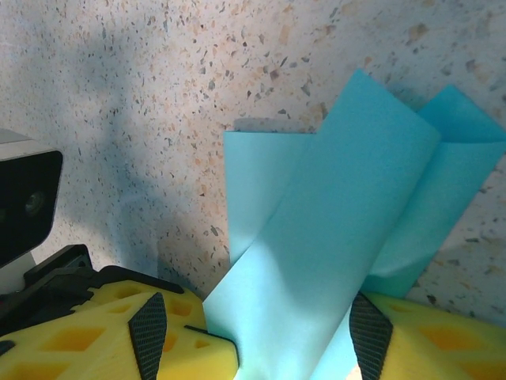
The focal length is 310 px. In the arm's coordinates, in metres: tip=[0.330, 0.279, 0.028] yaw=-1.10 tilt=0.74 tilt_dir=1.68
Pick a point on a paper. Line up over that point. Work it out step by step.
Paper: pixel (356, 182)
Where the gripper would land: (282, 292)
Offset right in the image ≈ 0.023 m
Offset up in the image ≈ 0.039 m
Image right, in the arm's axes = (cos(yaw), sin(yaw)) = (cos(-1.10), sin(-1.10)) = (0.454, -0.891)
Image up, in the arm's axes = (-sin(yaw), cos(yaw)) = (0.891, 0.454)
Move = offset right × image right + offset up × image up = 0.023 × (0.454, -0.891) + 0.039 × (0.891, 0.454) = (0.045, -0.003) m
Target = tip + move = (0.330, 0.279) + (0.045, -0.003) = (0.375, 0.276) m
Distance to move = √(0.045² + (-0.003)²) = 0.045 m
Lined up before the move (within 0.02 m)? 0.045 ≥ 0.02, so no
